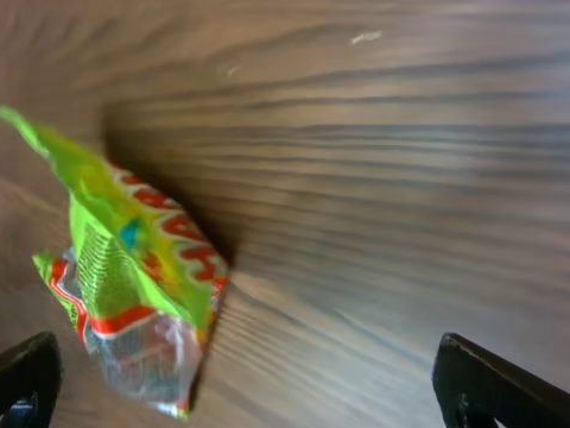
Say which is more distant from the camera: the spot at pixel (88, 249) or the spot at pixel (221, 182).
The spot at pixel (221, 182).

Is the spot at pixel (488, 186) at less than 360 millimeters from the camera?
Yes.

Depth comparison between the spot at pixel (295, 244) and the spot at pixel (157, 170): which is farther?
The spot at pixel (157, 170) is deeper.

I'd like the distance from the camera to the spot at pixel (377, 302).
Around 170 millimeters.

What's the camera depth reading for the spot at pixel (106, 347)?
Close to 166 millimeters.

Please compute the straight-line distance between the spot at pixel (157, 170) and the spot at pixel (295, 244).
Roughly 91 millimeters.

